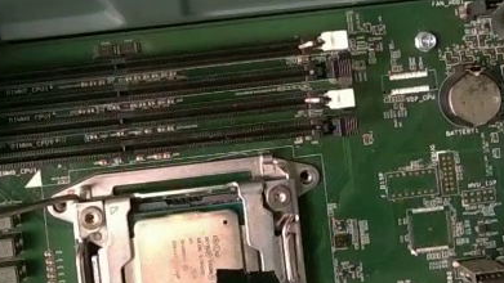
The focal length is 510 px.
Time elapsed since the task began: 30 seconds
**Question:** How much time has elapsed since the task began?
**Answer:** 30 seconds

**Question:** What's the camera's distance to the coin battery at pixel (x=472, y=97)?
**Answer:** 191 mm

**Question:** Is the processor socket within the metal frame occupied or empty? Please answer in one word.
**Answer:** Occupied

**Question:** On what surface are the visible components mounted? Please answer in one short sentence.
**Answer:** The components are mounted on a green circuit board.

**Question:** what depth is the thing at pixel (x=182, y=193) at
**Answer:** 192 mm

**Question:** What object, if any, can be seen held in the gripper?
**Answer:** No held object is visible

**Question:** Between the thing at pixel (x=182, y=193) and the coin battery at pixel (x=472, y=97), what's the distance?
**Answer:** 115 mm

